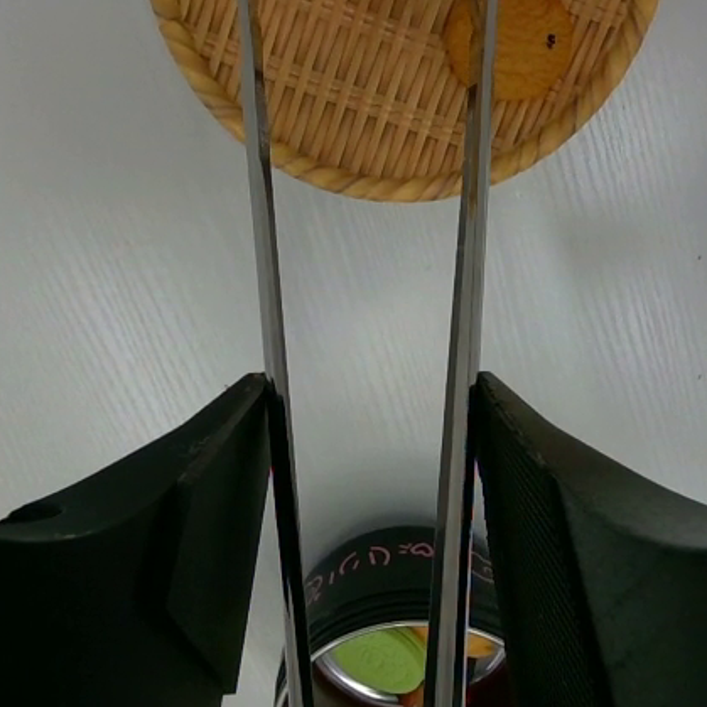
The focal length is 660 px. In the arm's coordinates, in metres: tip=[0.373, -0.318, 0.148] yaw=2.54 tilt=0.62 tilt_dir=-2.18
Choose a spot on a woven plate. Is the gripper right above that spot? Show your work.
Woven plate: at (365, 91)
Where the gripper would land: (370, 272)
Gap right in the image ≈ -0.001 m
Gap up in the image ≈ 0.071 m
Image right, in the arm's axes = (cos(yaw), sin(yaw)) = (cos(2.54), sin(2.54)) = (-0.824, 0.566)
Image up, in the arm's axes = (-sin(yaw), cos(yaw)) = (-0.566, -0.824)
Move = gap right × image right + gap up × image up = -0.001 × (-0.824, 0.566) + 0.071 × (-0.566, -0.824) = (-0.039, -0.059) m
Goal = tip + move = (0.373, -0.318) + (-0.039, -0.059) = (0.334, -0.377) m
Distance to move = √((-0.039)² + (-0.059)²) = 0.071 m
Lined up (within 0.02 m)? 0.071 ≥ 0.02, so no
